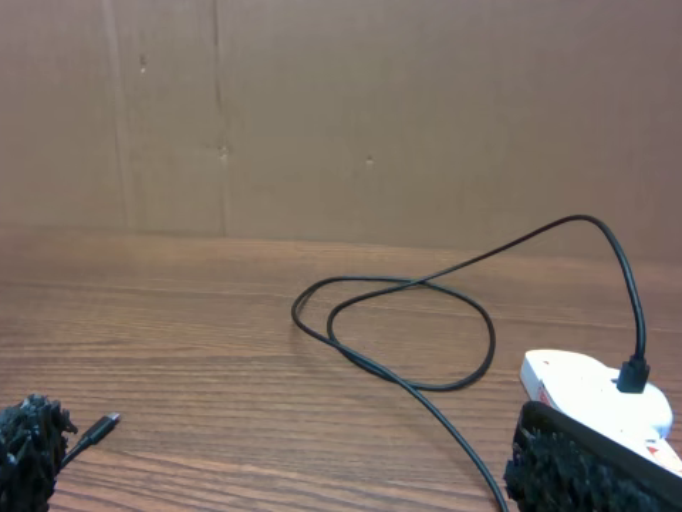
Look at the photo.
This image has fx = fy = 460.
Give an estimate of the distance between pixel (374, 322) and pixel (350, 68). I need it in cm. 30.1 centimeters
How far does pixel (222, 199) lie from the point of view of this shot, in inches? 24.4 inches
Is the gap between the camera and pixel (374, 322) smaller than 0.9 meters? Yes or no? yes
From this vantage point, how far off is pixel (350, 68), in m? 0.550 meters
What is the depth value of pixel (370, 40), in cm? 53.8 centimeters
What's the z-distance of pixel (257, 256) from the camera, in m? 0.585 meters
